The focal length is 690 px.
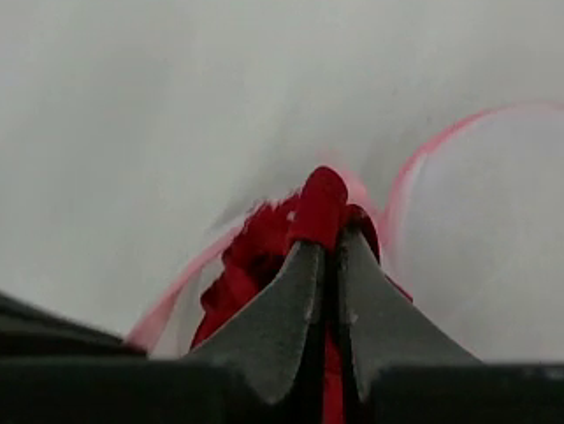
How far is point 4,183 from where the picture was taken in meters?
0.49

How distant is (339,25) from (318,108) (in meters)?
0.06

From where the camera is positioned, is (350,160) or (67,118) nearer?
(350,160)

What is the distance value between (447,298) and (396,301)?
0.30m

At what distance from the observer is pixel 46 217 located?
47.7 centimetres

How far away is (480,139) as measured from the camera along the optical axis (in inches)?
15.91

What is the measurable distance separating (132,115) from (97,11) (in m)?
0.10

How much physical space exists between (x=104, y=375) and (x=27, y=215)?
1.555 feet

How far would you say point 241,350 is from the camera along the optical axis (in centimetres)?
8.6

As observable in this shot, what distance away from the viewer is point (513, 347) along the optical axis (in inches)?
14.58

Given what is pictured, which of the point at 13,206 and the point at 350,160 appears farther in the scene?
the point at 13,206

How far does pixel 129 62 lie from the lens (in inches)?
19.39

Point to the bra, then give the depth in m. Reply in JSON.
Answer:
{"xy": [322, 204], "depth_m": 0.145}

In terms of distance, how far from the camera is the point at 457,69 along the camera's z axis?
41.9cm

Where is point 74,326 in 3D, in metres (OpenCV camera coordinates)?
(-0.080, 0.044, 0.280)

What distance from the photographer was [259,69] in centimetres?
46.0

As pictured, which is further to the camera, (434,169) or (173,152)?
(173,152)

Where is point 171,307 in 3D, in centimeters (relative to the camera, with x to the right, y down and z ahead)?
(-6.6, 5.7, 43.3)
